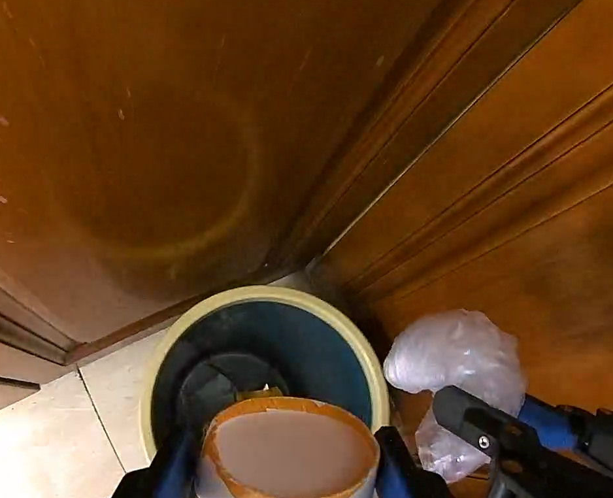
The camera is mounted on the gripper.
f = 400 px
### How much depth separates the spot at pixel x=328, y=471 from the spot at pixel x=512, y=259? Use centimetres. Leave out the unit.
18.9

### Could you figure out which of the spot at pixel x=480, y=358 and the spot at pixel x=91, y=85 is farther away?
spot at pixel x=480, y=358

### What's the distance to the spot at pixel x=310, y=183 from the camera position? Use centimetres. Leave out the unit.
30.3

